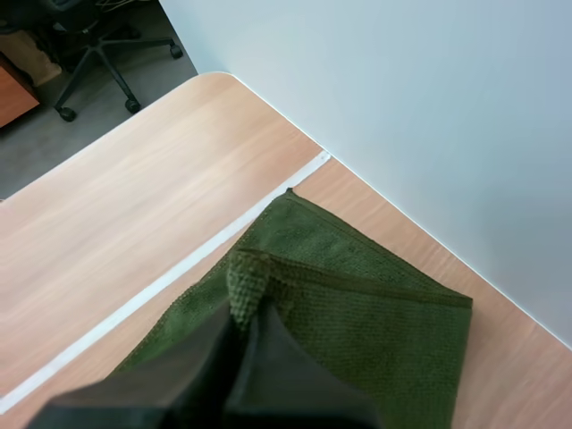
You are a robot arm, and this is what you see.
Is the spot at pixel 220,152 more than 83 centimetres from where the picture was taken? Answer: No.
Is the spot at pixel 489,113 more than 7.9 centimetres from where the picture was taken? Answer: Yes.
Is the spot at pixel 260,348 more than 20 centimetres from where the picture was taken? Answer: No.
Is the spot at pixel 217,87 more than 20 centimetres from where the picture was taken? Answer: Yes.
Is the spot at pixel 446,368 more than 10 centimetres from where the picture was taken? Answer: Yes.
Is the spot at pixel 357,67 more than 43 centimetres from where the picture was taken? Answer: No.
